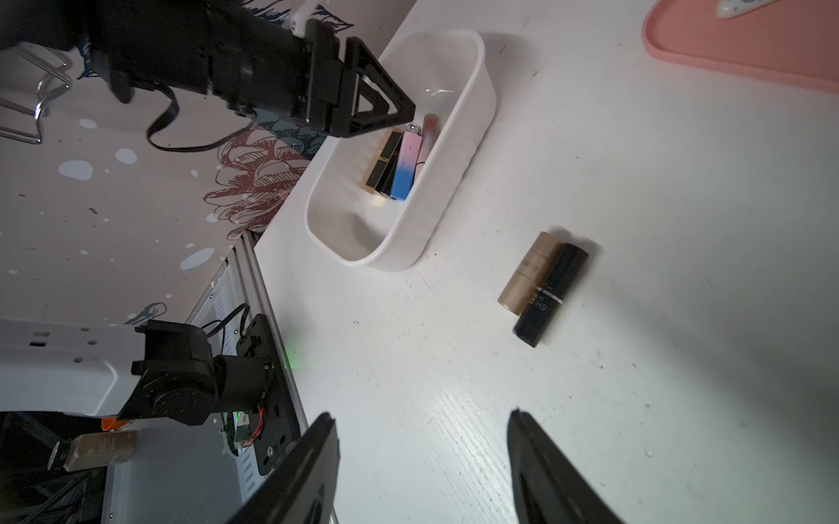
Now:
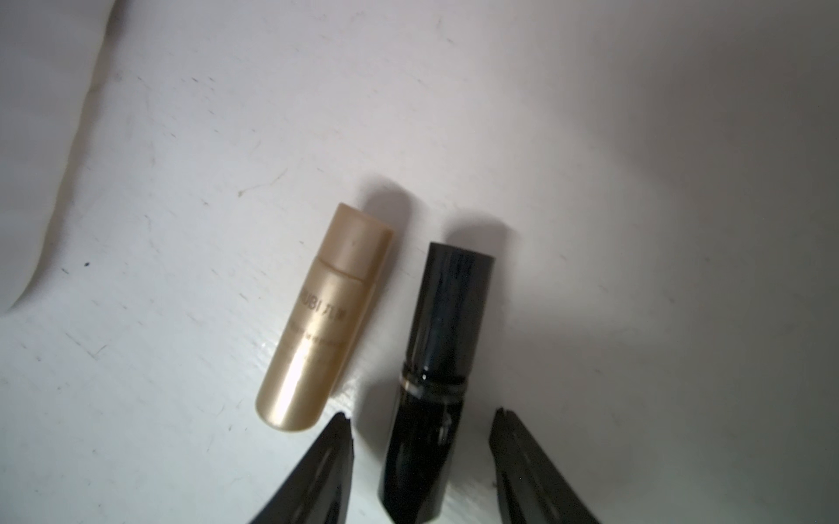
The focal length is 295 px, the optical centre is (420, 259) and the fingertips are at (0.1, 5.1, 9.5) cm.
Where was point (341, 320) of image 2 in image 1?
[536, 270]
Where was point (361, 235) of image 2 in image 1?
[548, 242]
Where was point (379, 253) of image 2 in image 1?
[554, 249]
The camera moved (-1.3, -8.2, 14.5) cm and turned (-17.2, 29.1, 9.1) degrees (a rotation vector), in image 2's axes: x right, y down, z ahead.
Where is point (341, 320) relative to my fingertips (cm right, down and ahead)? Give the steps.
In image 1: (536, 270)
Lens distortion: small
Without the rotation = (536, 270) rotated by (17.2, -29.1, -9.1) degrees = (374, 174)
Disparity in y = 174 − 320 = -146 px
Pixels from centre = 174 − 259 = -85 px
Depth = (focal length × move down − pixels from centre × move ahead) / disparity = (295 × (-8.2) − (-85) × 14.5) / (-146) = (-2419 − (-1232.5)) / (-146) = -1186.5 / (-146) = 8.1 cm
Right of the camera = (x − centre x) × depth / focal length = (341 − 420) × 8.1 / 295 = -2.2 cm
Down from the camera = (y − centre y) × depth / focal length = (320 − 259) × 8.1 / 295 = 1.7 cm
From the fingertips = (right, down, depth) − fingertips = (-2.2, 1.7, 8.1) − (0.1, 5.1, 9.5) = (-2.3, -3.4, -1.4) cm
Would the fingertips close on that exact spot? no
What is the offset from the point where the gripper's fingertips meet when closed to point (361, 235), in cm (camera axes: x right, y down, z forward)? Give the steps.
In image 1: (548, 242)
Lens distortion: small
Without the rotation = (548, 242) rotated by (17.2, -29.1, -9.1) degrees = (382, 144)
Disparity in y = 144 − 235 = -91 px
Pixels from centre = 144 − 259 = -115 px
Depth = (focal length × move down − pixels from centre × move ahead) / disparity = (295 × (-8.2) − (-115) × 14.5) / (-91) = (-2419 − (-1667.5)) / (-91) = -751.5 / (-91) = 8.3 cm
Right of the camera = (x − centre x) × depth / focal length = (361 − 420) × 8.3 / 295 = -1.7 cm
Down from the camera = (y − centre y) × depth / focal length = (235 − 259) × 8.3 / 295 = -0.7 cm
From the fingertips = (right, down, depth) − fingertips = (-1.7, -0.7, 8.3) − (0.1, 5.1, 9.5) = (-1.8, -5.8, -1.2) cm
Would the fingertips close on that exact spot? no
